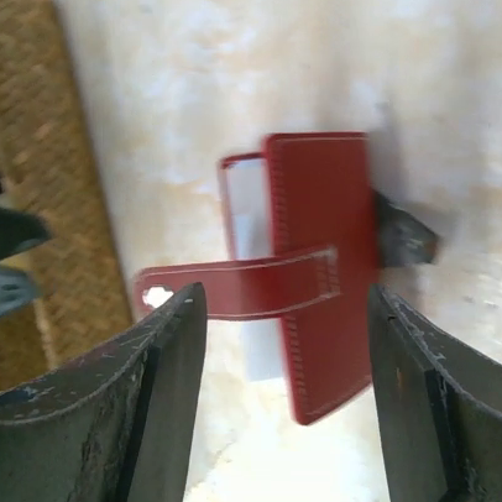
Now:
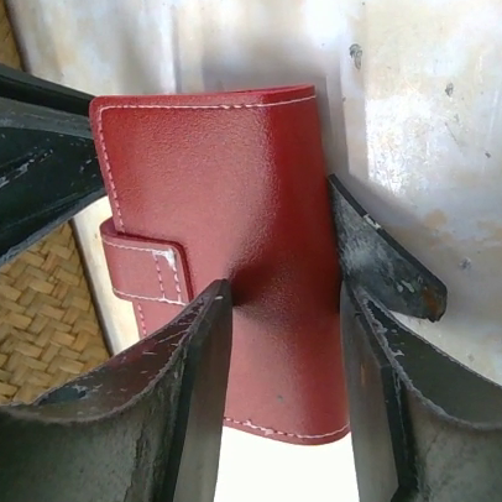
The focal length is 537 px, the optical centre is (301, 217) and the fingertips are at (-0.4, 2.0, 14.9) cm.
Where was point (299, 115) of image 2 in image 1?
[357, 148]
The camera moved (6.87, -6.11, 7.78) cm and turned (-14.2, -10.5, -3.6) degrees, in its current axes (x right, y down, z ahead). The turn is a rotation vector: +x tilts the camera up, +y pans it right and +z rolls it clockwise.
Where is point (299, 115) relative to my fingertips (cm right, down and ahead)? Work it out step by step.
Match in image 1: (357, 148)
Lens distortion: small
Corrected for the turn = (357, 148) rotated by (14.2, 10.5, 3.6) degrees = (477, 7)
Disparity in x = 477 - 299 = 178 px
Pixels from centre = 477 - 301 = 176 px
Depth = (focal length * move right - pixels from centre * move ahead) / disparity = (537 * 6.87 - 176 * 7.78) / 178 = (3689.19 - 1369.28) / 178 = 2319.91 / 178 = 13.0 cm
Right of the camera = (x - centre x) * depth / focal length = (299 - 301) * 13.0 / 537 = 0.0 cm
Down from the camera = (y - centre y) * depth / focal length = (115 - 217) * 13.0 / 537 = -2.5 cm
From the fingertips = (right, down, depth) - fingertips = (0.0, -2.5, 13.0) - (-0.4, 2.0, 14.9) = (0.4, -4.5, -1.9) cm
Between the fingers? no
